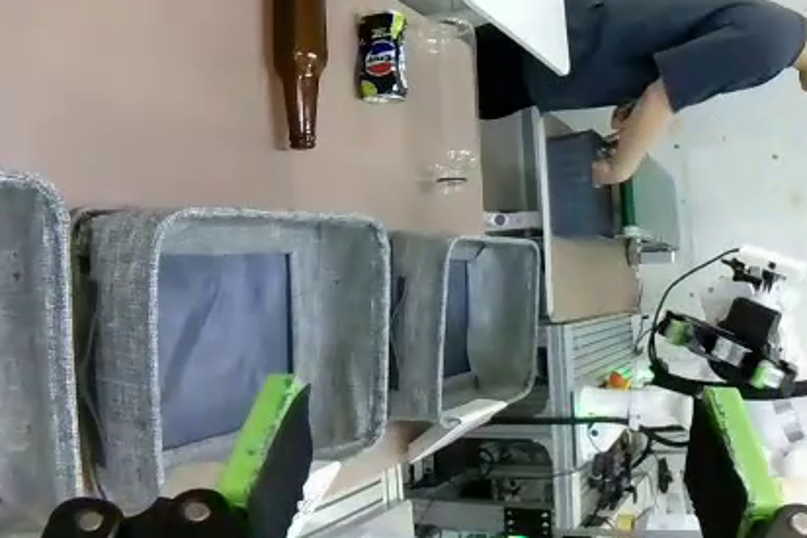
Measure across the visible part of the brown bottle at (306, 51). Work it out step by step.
Physical span: about 5.2 cm
Edges: (274, 51), (327, 51)
Span in the image = 327 - 274 = 53 px
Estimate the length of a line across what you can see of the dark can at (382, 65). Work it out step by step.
Physical span: about 10.3 cm
Edges: (381, 14), (383, 100)
Span in the image = sqrt((383 - 381)^2 + (100 - 14)^2) = 86 px
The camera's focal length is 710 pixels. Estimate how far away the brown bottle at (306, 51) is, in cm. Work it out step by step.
Distance = focal length * physical span / span in the image = 710 * 5.2 / 53 = 69.7 cm
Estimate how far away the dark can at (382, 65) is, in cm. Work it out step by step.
Distance = focal length * physical span / span in the image = 710 * 10.3 / 86 = 85.0 cm
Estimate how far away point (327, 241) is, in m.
0.676
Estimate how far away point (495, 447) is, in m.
2.226
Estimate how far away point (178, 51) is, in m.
0.571
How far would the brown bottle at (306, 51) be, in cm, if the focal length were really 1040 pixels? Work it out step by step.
Distance = focal length * physical span / span in the image = 1040 * 5.2 / 53 = 102.0 cm
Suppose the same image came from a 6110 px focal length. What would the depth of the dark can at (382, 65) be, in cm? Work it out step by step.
Distance = focal length * physical span / span in the image = 6110 * 10.3 / 86 = 731.8 cm
